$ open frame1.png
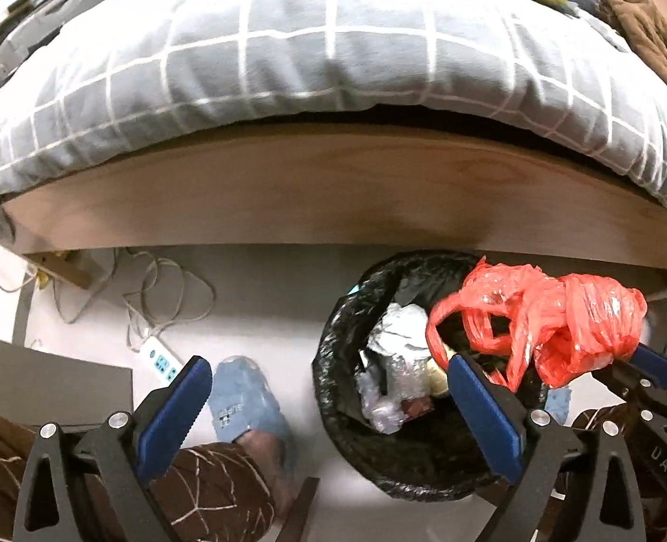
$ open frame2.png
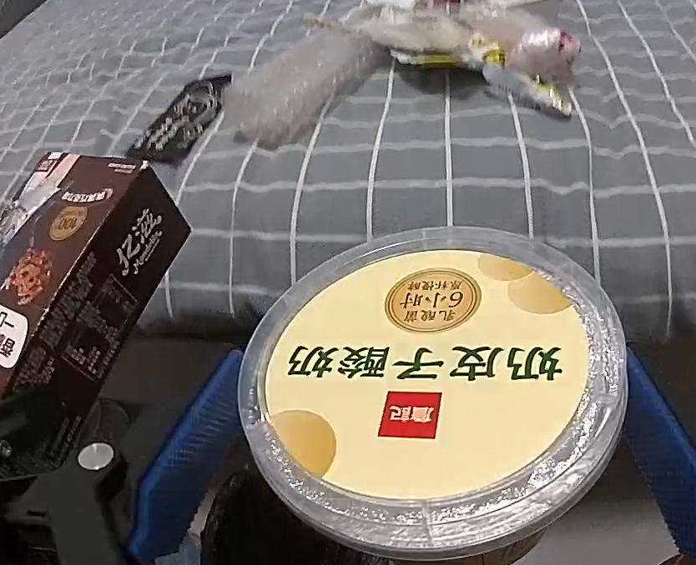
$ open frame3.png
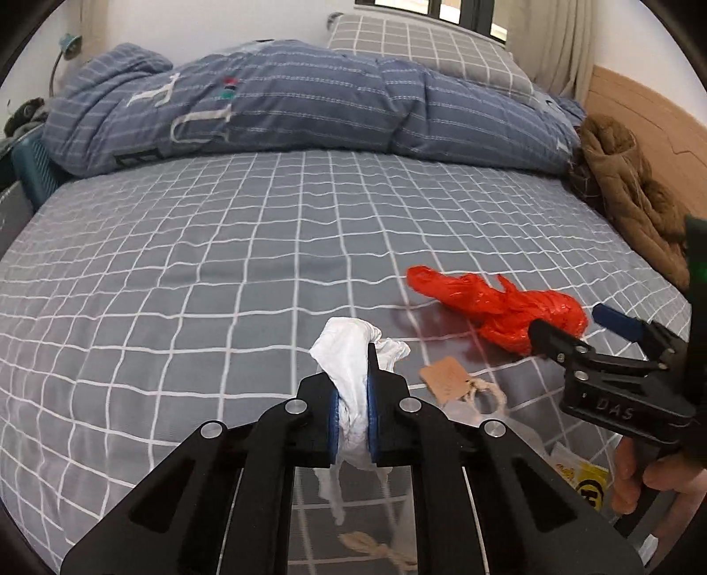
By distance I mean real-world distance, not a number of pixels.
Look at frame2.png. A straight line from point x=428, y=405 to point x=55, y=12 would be 113.8 centimeters long.
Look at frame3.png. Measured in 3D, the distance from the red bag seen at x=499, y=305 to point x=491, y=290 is 1.2 centimeters.
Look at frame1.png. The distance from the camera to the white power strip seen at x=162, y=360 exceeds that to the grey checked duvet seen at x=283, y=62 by 39.2 centimeters.
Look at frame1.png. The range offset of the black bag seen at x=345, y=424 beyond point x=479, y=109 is 14.2 centimeters.
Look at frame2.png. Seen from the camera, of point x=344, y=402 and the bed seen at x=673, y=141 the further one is the bed seen at x=673, y=141.
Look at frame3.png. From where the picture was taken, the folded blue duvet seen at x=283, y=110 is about 42.4 centimeters away.
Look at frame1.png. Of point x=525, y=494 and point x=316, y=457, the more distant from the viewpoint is point x=316, y=457.
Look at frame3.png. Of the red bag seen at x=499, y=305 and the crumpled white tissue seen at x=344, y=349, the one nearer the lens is the crumpled white tissue.
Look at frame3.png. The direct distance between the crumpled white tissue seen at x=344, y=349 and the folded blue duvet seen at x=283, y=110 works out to 50.4 centimeters.
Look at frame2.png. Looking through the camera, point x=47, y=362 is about 16.3 centimeters away.
